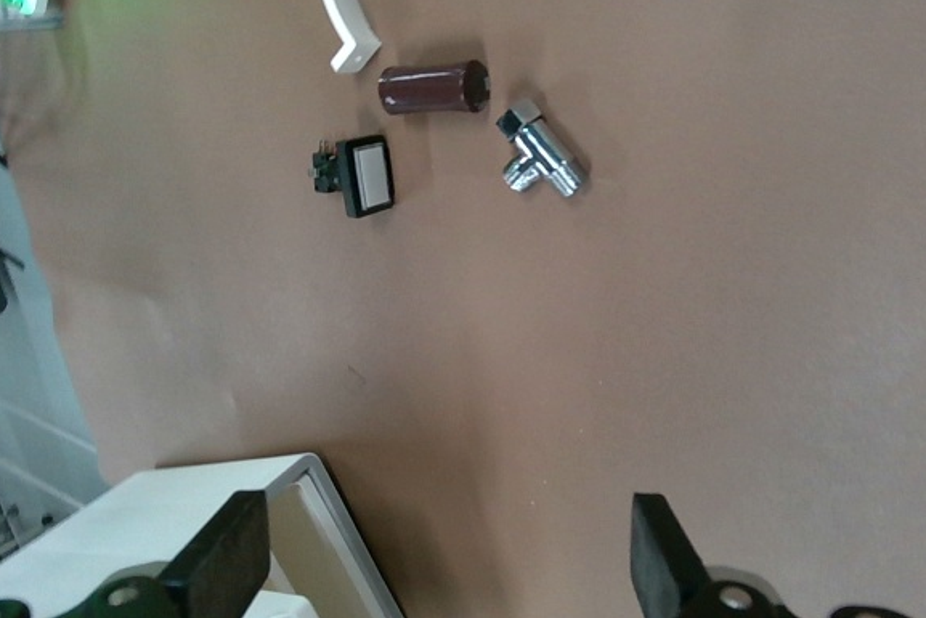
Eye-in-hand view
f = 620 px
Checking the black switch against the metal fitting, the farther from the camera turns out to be the black switch.
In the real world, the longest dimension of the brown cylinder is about 0.07 m.
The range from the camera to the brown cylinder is 0.35 m.
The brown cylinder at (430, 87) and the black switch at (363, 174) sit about 0.08 m from each other.
